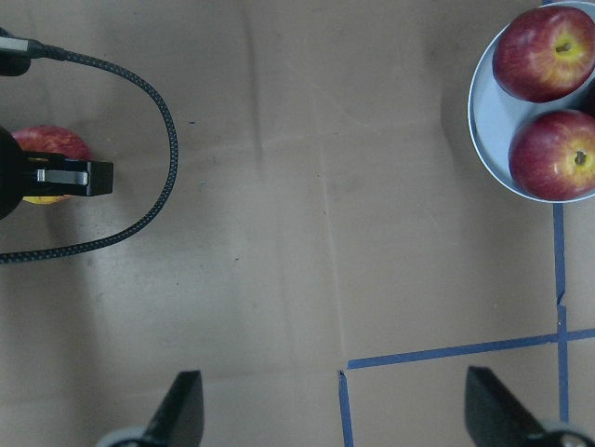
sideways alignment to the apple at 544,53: Right 18.4 cm
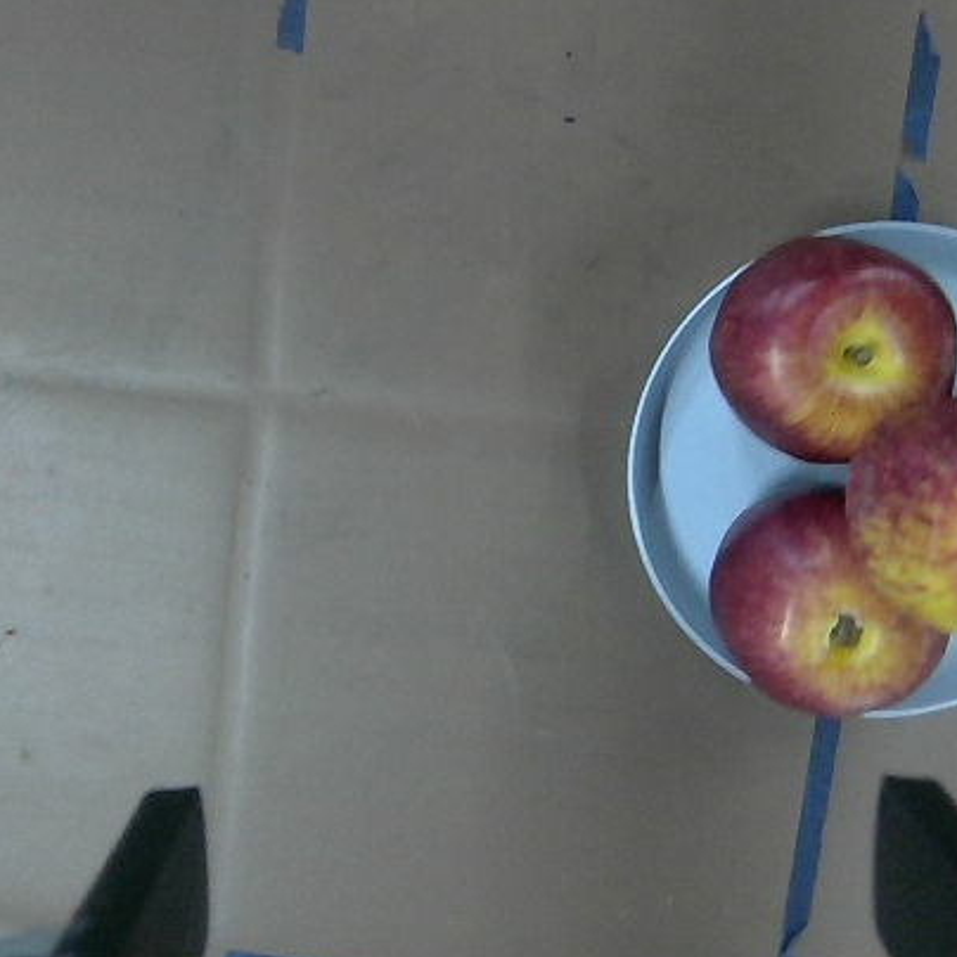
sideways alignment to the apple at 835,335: Right 10.8 cm
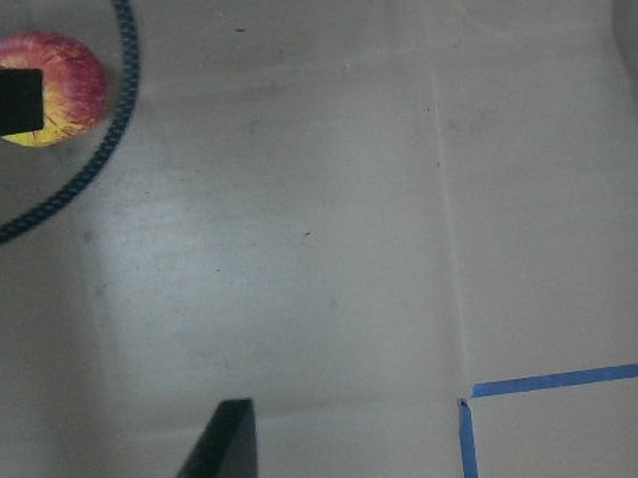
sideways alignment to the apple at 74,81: Left 20.2 cm
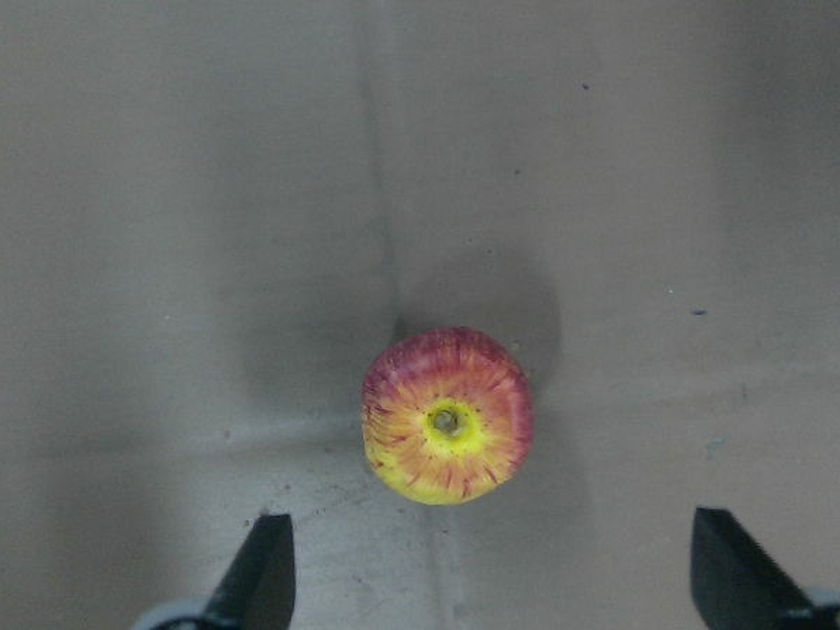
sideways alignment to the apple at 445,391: Left 1.1 cm
